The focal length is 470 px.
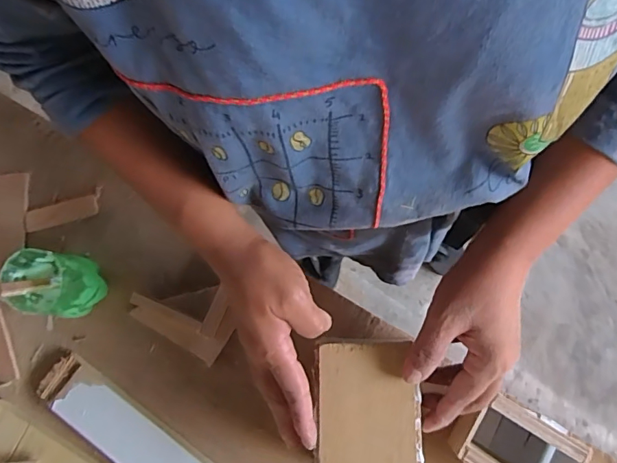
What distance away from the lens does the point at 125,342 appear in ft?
1.492

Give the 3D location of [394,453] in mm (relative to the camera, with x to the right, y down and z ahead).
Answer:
(62, 160, 328)

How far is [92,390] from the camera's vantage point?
43.5 centimetres

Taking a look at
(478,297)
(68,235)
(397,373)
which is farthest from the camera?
(68,235)

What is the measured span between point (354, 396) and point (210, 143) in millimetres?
205

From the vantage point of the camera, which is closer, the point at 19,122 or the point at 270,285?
the point at 270,285

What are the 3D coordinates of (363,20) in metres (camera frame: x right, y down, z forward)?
(0.025, -0.093, 0.211)

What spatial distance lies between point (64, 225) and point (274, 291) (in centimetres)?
28.7

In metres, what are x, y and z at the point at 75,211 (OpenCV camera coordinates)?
(-0.234, -0.019, 0.491)

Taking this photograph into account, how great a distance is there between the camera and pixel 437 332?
0.314 metres

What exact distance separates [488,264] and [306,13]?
198 millimetres

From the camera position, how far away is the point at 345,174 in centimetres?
30.6

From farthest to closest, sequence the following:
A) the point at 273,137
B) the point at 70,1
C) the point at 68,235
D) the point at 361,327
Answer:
1. the point at 68,235
2. the point at 361,327
3. the point at 273,137
4. the point at 70,1

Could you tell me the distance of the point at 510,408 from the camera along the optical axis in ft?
1.127

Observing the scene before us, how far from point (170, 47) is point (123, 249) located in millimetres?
293

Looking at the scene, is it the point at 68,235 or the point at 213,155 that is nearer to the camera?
the point at 213,155

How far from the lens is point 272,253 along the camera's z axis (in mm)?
328

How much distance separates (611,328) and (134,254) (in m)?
1.106

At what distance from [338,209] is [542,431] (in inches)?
8.92

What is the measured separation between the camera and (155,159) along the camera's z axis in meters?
0.330

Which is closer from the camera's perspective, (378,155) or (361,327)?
(378,155)

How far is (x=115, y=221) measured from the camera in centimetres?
48.2

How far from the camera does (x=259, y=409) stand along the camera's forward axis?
42.8cm
